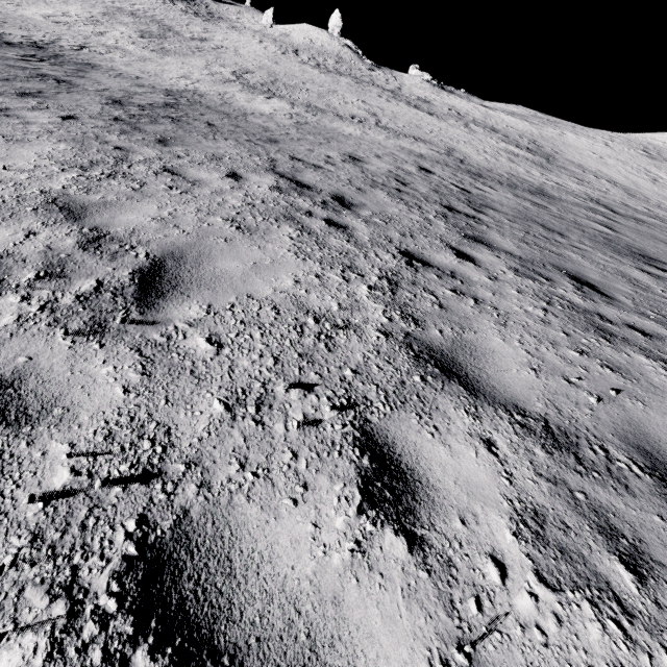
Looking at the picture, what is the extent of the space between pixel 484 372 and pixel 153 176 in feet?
17.1

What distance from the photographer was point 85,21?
1161 inches

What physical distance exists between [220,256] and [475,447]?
279 cm

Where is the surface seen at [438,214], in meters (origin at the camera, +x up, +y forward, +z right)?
(2.48, 6.94, 2.18)

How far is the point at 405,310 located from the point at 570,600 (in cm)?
225

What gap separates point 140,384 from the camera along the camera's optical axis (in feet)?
6.37

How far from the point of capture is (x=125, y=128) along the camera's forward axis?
23.4 feet

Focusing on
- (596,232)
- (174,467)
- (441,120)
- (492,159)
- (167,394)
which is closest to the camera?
(174,467)

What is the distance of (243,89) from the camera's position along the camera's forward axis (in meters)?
20.8

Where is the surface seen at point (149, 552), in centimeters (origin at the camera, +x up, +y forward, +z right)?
(-87, 132, -73)

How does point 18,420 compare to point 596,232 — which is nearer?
point 18,420

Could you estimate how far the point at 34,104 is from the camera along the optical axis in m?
7.07

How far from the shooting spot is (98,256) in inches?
115

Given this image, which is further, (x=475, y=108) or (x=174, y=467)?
(x=475, y=108)

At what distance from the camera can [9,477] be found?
1.43 m

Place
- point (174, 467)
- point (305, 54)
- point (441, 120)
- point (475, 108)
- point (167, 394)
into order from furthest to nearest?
point (305, 54)
point (475, 108)
point (441, 120)
point (167, 394)
point (174, 467)

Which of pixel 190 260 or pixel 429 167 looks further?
pixel 429 167

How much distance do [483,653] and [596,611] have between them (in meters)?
0.60

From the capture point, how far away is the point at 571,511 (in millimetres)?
1803

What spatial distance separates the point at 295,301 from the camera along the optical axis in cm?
294

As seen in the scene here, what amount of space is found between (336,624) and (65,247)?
3.45 meters

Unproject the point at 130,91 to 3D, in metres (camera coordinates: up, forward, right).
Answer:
(8.67, 11.93, -7.25)

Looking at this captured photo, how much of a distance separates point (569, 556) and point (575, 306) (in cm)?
350
